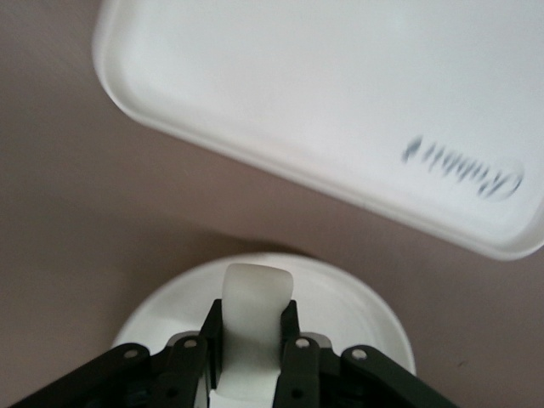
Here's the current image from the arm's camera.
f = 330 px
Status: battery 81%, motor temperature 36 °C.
**Question:** Find the depth of the plate @ [348, 301]. In mm, please. Leave out the unit.
**Answer:** 216

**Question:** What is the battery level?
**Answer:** The battery level is 81%.

**Question:** Report the depth value at the point at [153, 117]. In mm, please. Leave out the unit.
**Answer:** 190

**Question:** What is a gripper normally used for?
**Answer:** It is used to grasp, hold and move objects.

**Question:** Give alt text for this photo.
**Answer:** A black gripper holds a smooth white object over a round white dish, near a white tray with dark markings.

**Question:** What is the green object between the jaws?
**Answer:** It's white, not green.

**Question:** How far is the plate @ [348, 301] located from the point @ [256, 290]? In mm, please. Leave out the unit.
**Answer:** 103

